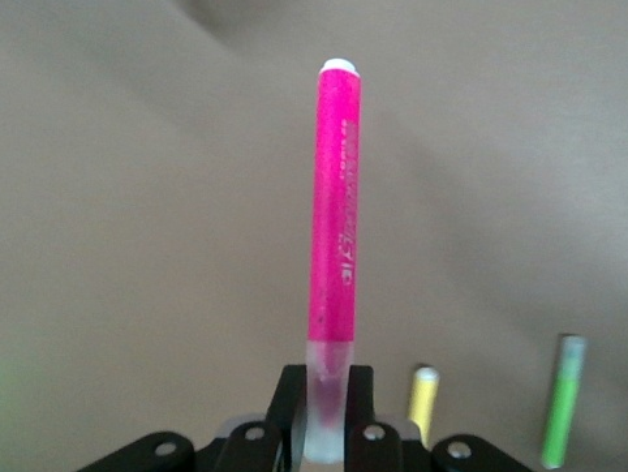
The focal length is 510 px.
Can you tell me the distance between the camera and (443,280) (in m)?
0.39

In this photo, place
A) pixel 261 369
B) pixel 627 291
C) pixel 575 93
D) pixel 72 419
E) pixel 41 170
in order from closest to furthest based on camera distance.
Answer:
pixel 575 93, pixel 627 291, pixel 41 170, pixel 261 369, pixel 72 419

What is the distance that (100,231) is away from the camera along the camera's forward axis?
42.0cm

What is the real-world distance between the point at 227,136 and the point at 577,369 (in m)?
0.33

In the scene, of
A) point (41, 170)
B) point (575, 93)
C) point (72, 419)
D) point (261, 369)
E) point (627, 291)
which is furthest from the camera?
point (72, 419)

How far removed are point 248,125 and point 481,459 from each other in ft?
1.00

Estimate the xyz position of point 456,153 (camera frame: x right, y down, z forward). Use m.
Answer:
(0.102, -0.059, 0.354)

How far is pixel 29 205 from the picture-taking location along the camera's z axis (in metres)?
0.42

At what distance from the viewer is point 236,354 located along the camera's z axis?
44.6cm

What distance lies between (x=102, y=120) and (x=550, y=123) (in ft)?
1.06

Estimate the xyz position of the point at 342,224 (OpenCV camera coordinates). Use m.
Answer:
(0.009, -0.004, 0.159)

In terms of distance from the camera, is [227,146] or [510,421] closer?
[227,146]

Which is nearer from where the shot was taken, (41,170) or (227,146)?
(227,146)

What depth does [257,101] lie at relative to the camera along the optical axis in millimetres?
362

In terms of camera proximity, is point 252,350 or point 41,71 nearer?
point 41,71

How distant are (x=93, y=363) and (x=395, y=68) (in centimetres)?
36.6

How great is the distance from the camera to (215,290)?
425 mm

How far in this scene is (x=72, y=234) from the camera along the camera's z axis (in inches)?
16.71

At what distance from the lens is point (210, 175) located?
0.39 m

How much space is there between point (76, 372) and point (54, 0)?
31.2cm

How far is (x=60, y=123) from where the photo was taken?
0.39m

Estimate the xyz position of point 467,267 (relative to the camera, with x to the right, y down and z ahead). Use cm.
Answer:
(11.9, 2.5, 38.5)

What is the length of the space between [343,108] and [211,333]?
319mm
